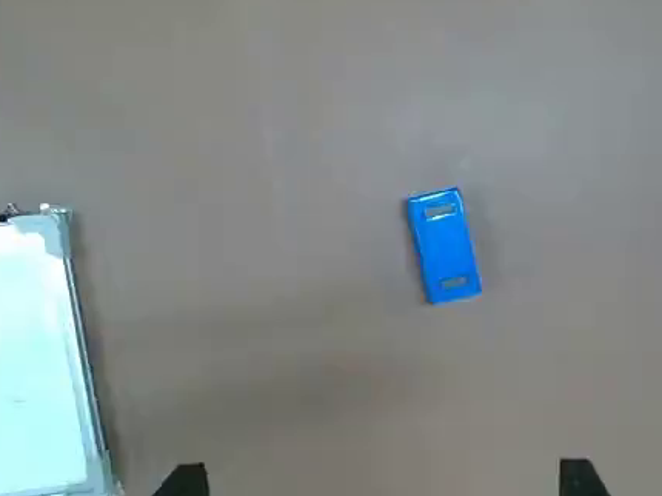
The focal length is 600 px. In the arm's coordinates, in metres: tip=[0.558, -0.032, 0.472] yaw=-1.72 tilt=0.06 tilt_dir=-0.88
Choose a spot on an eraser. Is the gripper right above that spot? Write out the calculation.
Eraser: at (445, 245)
Spot straight below the gripper: (397, 277)
Gap right in the picture ≈ 0.048 m
Gap up in the picture ≈ 0.033 m
Picture right, in the arm's axes = (cos(yaw), sin(yaw)) = (cos(-1.72), sin(-1.72)) = (-0.149, -0.989)
Picture up, in the arm's axes = (-sin(yaw), cos(yaw)) = (0.989, -0.149)
Move = gap right * picture right + gap up * picture up = 0.048 * (-0.149, -0.989) + 0.033 * (0.989, -0.149) = (0.025, -0.052) m
Goal = tip + move = (0.558, -0.032) + (0.025, -0.052) = (0.583, -0.084) m
Distance to move = sqrt(0.025^2 + (-0.052)^2) = 0.058 m
Lined up (within 0.02 m)? 0.058 >= 0.02, so no
